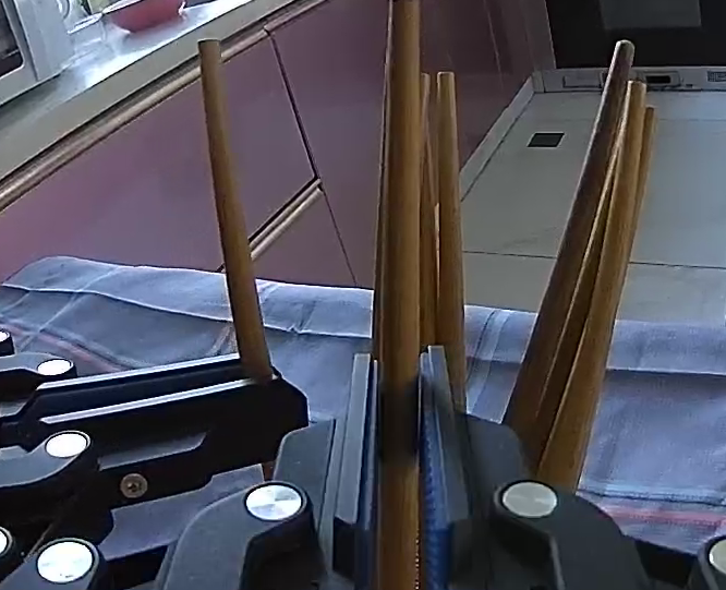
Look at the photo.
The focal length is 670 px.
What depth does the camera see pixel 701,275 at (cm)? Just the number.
138.5
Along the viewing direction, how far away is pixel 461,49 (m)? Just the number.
1.843
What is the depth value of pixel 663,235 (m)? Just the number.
1.539
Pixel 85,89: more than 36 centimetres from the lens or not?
yes
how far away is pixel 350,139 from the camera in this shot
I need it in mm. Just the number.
1376
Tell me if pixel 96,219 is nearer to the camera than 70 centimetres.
no
